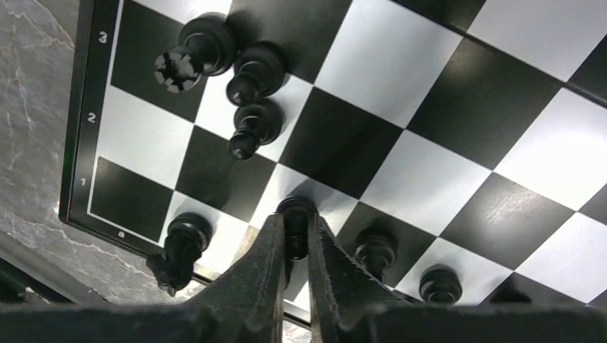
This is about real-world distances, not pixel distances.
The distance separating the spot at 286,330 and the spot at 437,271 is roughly 9 centimeters.
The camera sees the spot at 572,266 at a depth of 15 centimeters.
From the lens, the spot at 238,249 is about 18 centimeters away.
